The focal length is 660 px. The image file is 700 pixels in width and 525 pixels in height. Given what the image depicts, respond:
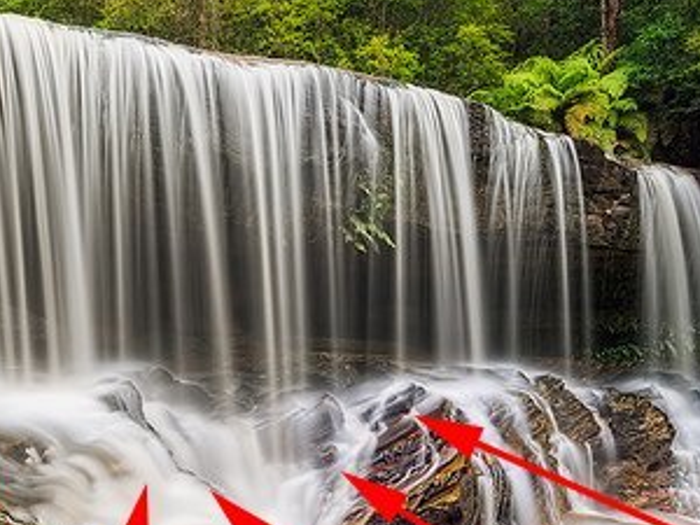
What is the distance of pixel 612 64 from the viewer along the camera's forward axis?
16613 millimetres

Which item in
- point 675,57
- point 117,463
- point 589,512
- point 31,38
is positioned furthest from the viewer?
point 675,57

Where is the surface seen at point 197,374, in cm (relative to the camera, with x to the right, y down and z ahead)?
(-242, 177, 990)

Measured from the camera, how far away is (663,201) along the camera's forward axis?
13359mm

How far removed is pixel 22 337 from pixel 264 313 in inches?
152

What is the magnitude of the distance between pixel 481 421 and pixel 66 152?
6614 mm

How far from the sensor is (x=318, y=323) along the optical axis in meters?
11.4

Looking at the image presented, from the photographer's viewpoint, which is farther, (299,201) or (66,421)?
(299,201)

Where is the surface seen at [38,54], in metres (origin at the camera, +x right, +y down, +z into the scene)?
(-4.30, -2.82, 8.87)

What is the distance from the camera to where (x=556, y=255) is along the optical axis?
1265cm

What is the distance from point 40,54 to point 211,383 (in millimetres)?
5175

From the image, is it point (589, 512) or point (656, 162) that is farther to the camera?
point (656, 162)

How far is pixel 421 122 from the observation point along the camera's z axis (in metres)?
11.5

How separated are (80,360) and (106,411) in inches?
106

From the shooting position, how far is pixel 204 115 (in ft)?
32.7

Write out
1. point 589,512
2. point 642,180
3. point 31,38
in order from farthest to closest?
point 642,180 > point 31,38 > point 589,512

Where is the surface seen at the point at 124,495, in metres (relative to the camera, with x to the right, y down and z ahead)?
(-1.91, 1.98, 5.15)

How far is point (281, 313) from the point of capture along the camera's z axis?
10.8m

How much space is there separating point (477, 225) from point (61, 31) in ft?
23.7

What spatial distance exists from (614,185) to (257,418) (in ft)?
26.8

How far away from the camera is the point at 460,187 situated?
38.5ft

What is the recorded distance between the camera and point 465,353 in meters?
12.2
